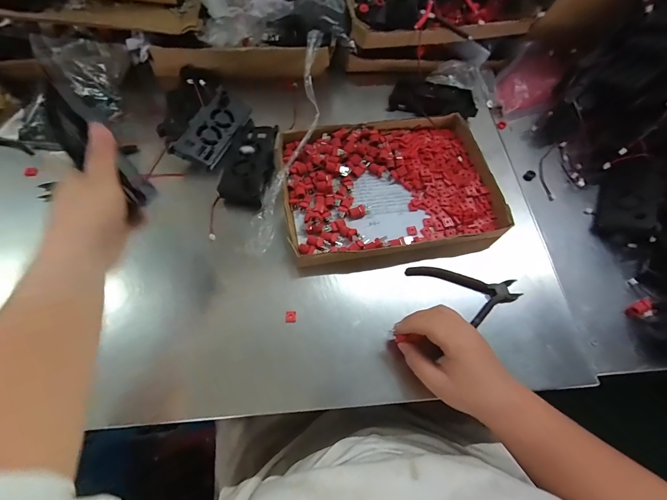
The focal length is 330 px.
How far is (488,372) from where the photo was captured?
33.7 cm

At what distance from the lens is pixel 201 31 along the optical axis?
0.57 meters

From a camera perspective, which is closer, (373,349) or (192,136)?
(192,136)

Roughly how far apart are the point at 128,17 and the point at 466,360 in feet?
2.37

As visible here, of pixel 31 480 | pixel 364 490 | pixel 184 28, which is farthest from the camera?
pixel 184 28

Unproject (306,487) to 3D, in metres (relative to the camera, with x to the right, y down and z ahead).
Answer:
(-0.027, 0.231, 0.323)

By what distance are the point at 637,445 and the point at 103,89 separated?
1.75m

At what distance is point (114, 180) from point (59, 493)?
0.26 meters

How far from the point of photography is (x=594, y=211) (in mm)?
529

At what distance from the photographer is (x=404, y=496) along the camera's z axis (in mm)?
308

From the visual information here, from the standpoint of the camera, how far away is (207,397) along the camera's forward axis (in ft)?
1.82

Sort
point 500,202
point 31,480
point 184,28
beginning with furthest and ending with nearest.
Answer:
point 184,28, point 500,202, point 31,480

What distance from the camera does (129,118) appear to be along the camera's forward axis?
1.957ft

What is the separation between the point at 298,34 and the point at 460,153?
0.37m

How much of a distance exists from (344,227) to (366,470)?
0.29 meters

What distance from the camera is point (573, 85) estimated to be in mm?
569

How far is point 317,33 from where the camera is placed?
0.57 meters

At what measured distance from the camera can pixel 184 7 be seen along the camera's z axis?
22.98 inches

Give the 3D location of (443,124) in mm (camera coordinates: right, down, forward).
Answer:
(186, -213, 562)

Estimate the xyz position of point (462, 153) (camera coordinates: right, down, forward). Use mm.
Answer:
(212, -158, 545)

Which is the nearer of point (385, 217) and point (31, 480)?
point (31, 480)

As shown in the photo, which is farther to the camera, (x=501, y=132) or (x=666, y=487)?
(x=501, y=132)

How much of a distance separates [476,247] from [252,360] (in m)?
0.42
